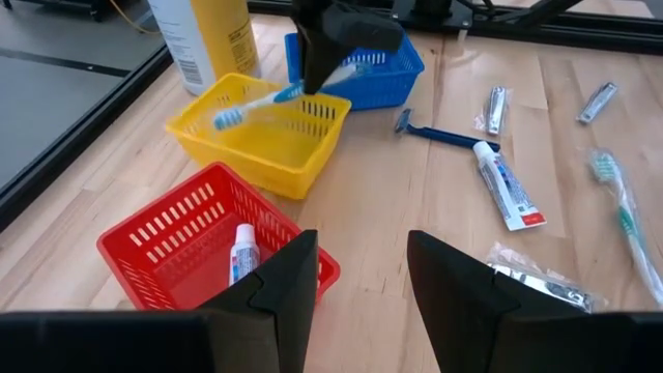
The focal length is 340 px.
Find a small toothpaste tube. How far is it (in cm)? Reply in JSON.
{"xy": [243, 254], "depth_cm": 27.2}
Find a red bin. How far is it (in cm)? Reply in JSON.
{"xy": [198, 244], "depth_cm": 30.2}
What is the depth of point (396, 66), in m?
0.444
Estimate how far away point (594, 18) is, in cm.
51.0
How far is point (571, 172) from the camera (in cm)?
35.0
